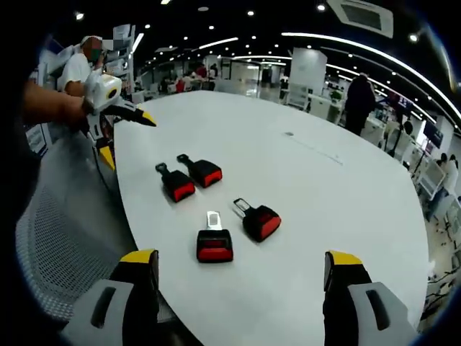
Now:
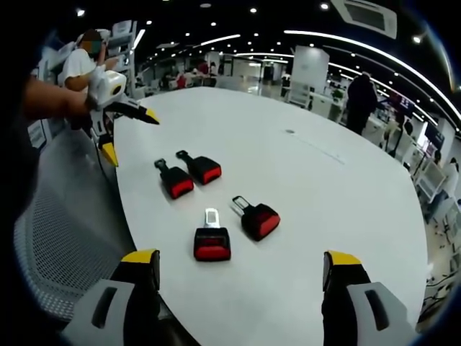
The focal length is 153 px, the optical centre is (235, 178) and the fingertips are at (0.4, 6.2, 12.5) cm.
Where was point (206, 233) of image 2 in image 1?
[208, 235]
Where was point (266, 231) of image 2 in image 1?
[267, 233]
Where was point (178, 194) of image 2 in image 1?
[179, 197]
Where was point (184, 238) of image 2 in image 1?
[187, 240]
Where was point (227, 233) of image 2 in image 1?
[229, 235]
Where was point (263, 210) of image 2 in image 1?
[265, 211]
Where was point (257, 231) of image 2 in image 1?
[258, 232]
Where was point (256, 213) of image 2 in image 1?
[257, 214]
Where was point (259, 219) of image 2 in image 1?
[260, 221]
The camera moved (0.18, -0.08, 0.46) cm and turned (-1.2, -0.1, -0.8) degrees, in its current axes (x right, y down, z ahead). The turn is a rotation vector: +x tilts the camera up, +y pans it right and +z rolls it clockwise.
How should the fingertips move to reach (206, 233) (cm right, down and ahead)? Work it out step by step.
In image 1: (208, 235)
Lens distortion: small
Without the rotation = (208, 235) rotated by (1.2, 0.1, 0.8) degrees = (208, 231)
Disparity in x = 208 - 206 = 2 px, too small to triangulate
Depth ≈ 20.4 cm
Right of the camera ≈ -4.1 cm
Down from the camera ≈ 7.7 cm
From the fingertips = (right, down, depth) - fingertips = (-4.1, 7.7, 20.4) - (0.4, 6.2, 12.5) = (-4.5, 1.5, 7.9) cm
Between the fingers? no
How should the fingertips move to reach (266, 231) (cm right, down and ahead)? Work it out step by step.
In image 1: (267, 233)
Lens distortion: small
Without the rotation = (267, 233) rotated by (1.2, 0.1, 0.8) degrees = (266, 230)
Disparity in y = 230 - 231 = -1 px, too small to triangulate
Depth ≈ 22.1 cm
Right of the camera ≈ 4.7 cm
Down from the camera ≈ 8.1 cm
From the fingertips = (right, down, depth) - fingertips = (4.7, 8.1, 22.1) - (0.4, 6.2, 12.5) = (4.3, 1.9, 9.6) cm
Between the fingers? no
